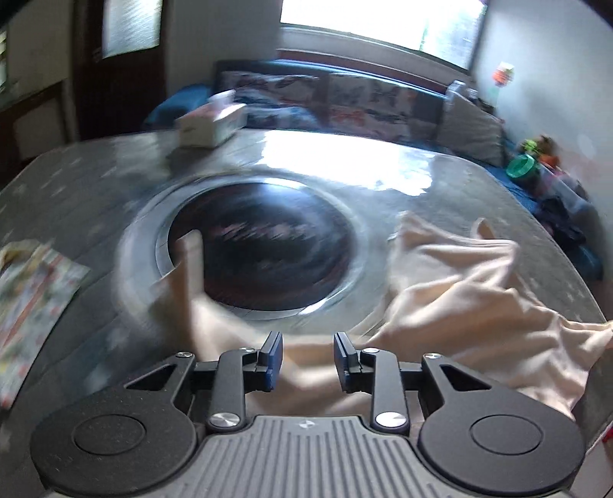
Question: Find the depth of the surface at x=322, y=68. In meters, please. Roughly is fine. Number only.
Answer: 1.5

Question: Please determine how far apart the surface at x=336, y=74 and the surface at x=411, y=360 are. In meters, please. Roughly is fine. Number only.
Answer: 1.9

Question: Depth reading at the surface at x=336, y=74? In meters, please. Roughly is fine. Number only.
Answer: 1.5

Question: Check whether the surface at x=186, y=52 lies at a greater depth than the surface at x=483, y=383. (yes/no)
Answer: Yes

Question: Determine the distance from the surface at x=540, y=178 to the surface at x=477, y=140. In meters, please. Roughly is fine. Number only.
Answer: 0.6

